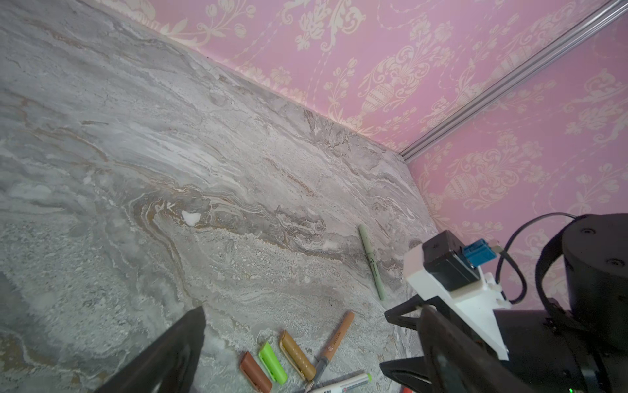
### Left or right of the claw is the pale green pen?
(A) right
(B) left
A

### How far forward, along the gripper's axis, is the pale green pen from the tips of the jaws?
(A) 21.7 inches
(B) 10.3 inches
B

